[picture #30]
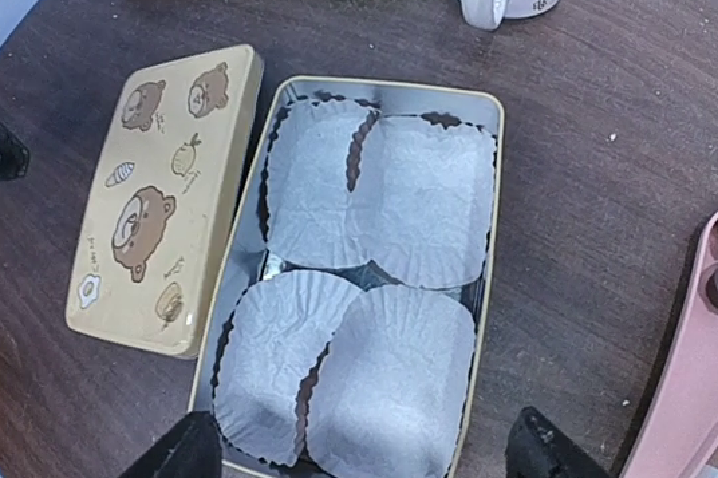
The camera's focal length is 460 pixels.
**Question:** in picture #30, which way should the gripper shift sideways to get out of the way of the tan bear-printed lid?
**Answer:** right

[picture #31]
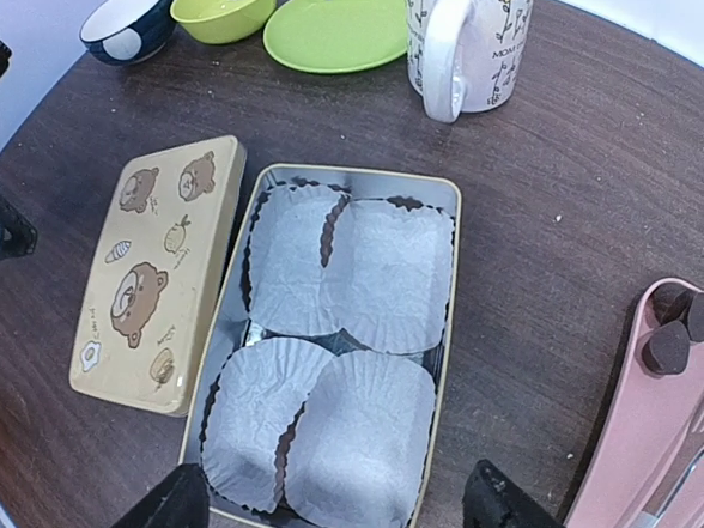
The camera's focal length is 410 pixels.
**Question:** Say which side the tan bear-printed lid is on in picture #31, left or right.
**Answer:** left

